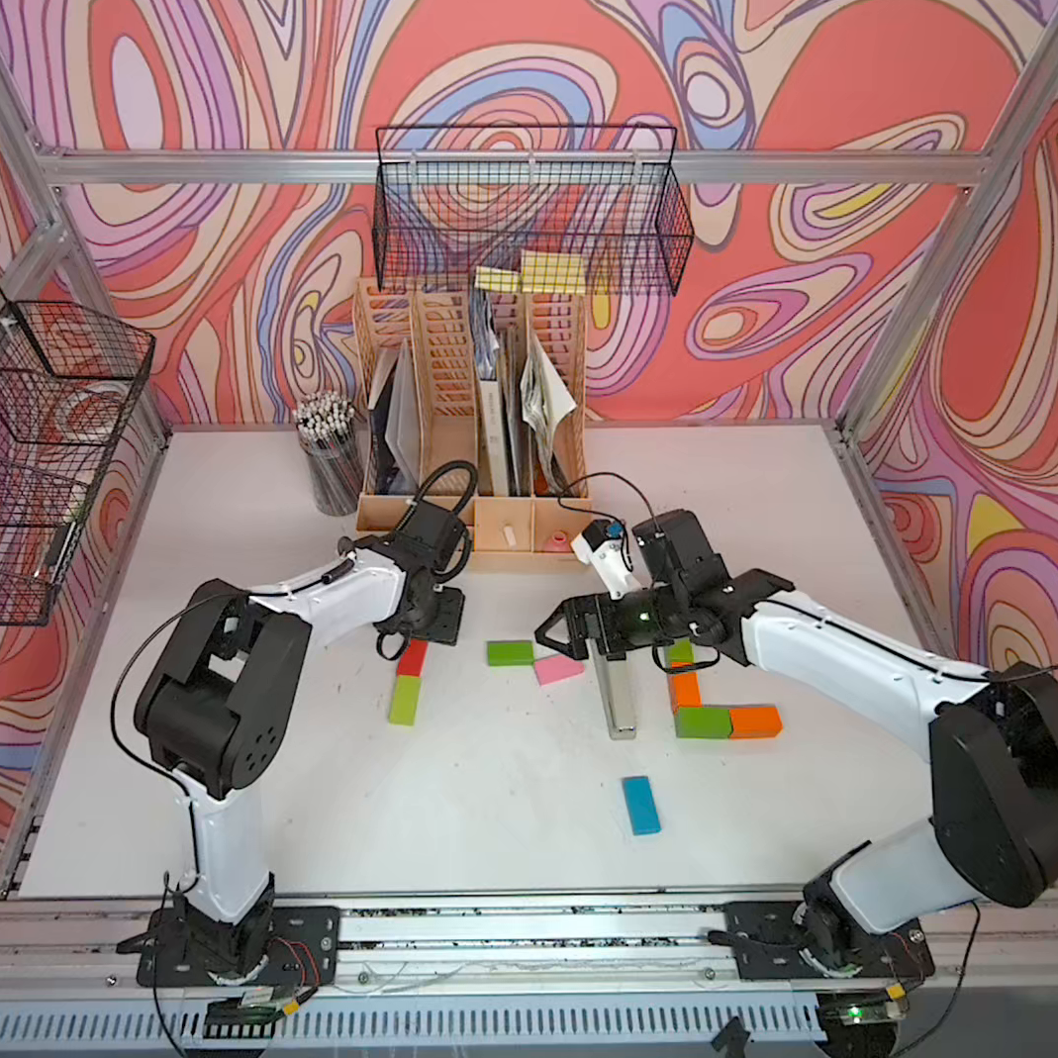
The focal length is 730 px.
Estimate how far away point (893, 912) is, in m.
0.601
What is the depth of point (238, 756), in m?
0.493
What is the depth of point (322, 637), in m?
0.592
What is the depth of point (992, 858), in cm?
45.1
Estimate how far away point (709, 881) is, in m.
0.795
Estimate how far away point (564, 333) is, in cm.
114.5
